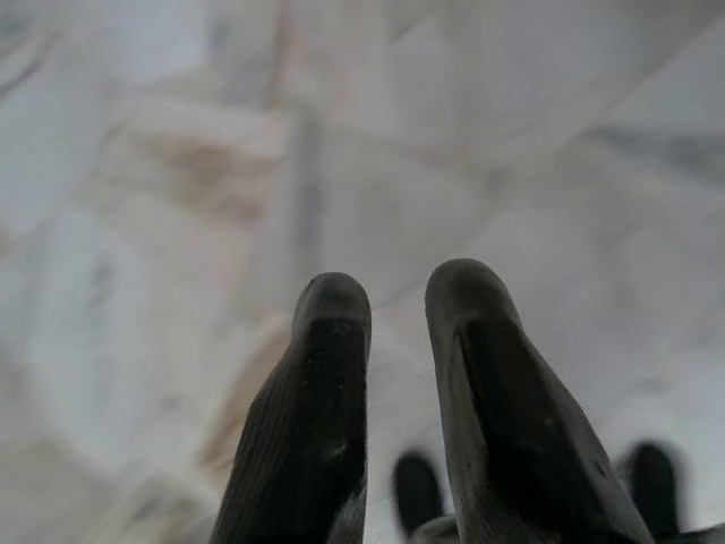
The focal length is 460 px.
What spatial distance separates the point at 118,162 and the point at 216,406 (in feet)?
1.61

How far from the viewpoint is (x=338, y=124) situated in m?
0.84

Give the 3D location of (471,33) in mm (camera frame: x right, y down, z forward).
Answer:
(196, -449, 860)

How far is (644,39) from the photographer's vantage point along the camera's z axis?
2.806 feet

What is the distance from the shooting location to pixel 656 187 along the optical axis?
824 millimetres

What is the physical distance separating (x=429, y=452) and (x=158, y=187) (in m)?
0.66

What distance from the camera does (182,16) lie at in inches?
35.46

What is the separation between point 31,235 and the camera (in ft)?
2.80

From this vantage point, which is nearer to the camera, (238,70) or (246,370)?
(246,370)

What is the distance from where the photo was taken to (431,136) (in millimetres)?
834

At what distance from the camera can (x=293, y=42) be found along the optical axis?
872 millimetres

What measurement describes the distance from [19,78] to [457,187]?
2.896 ft

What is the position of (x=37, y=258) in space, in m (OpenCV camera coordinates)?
(-0.611, -0.025, 0.846)

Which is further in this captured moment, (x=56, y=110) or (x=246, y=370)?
(x=56, y=110)

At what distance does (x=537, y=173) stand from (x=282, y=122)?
47.4 centimetres

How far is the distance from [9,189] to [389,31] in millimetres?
781

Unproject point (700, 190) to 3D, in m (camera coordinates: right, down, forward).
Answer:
(0.598, -0.146, 0.823)

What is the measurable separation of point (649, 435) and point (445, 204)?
0.47 metres

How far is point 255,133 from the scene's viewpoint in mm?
849

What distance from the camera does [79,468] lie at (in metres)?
0.79
